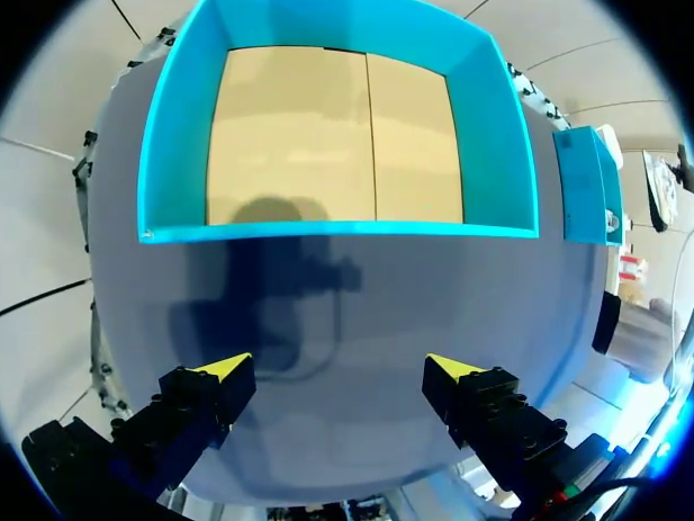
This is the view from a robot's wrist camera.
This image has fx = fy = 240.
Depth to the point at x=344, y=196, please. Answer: 0.288 m, roughly.
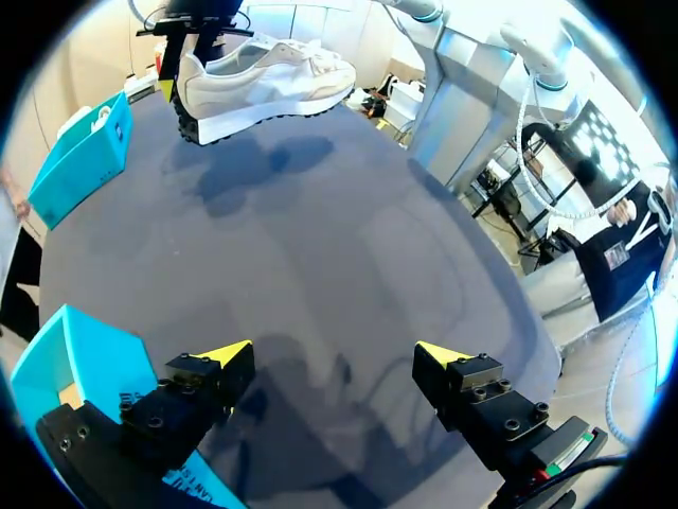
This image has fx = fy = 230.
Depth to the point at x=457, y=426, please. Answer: 0.056 m, roughly.
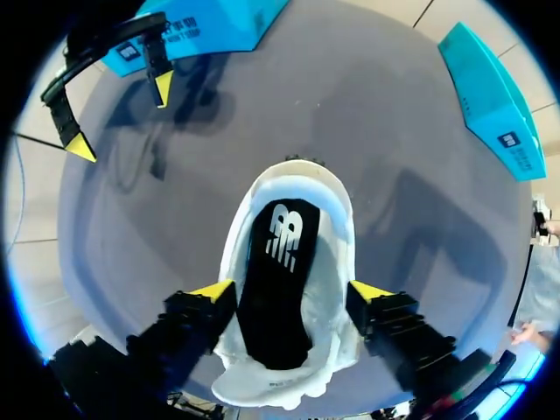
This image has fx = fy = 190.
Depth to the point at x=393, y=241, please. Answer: 0.200 m, roughly.
